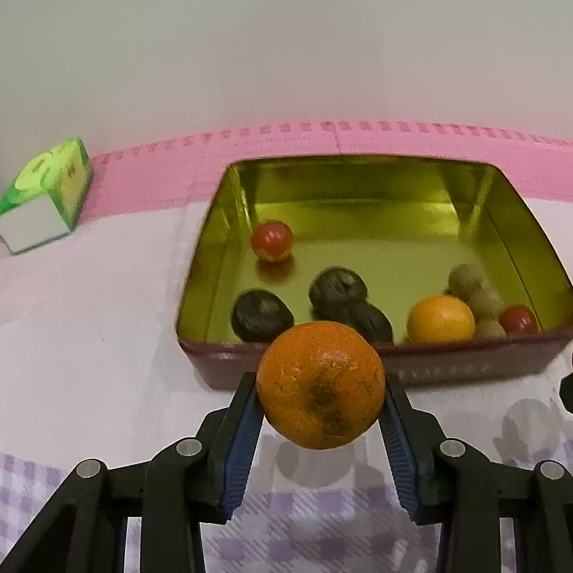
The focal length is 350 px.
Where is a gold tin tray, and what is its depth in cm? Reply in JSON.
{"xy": [396, 220], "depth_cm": 29.1}
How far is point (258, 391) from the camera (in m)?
0.11
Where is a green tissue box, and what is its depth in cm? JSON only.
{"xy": [38, 209], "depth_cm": 26.4}
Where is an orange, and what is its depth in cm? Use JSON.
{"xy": [322, 377], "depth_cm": 9.7}
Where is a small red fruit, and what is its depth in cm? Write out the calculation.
Pixel: (272, 240)
Edge pixels: (250, 241), (292, 241)
Size in pixels = 292 - 250 = 42 px
Physical size: about 3.1 cm
Distance = focal length * physical size / size in pixels = 350 * 3.1 / 42 = 25.8 cm
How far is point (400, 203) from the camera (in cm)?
30.4
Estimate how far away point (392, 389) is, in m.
0.11
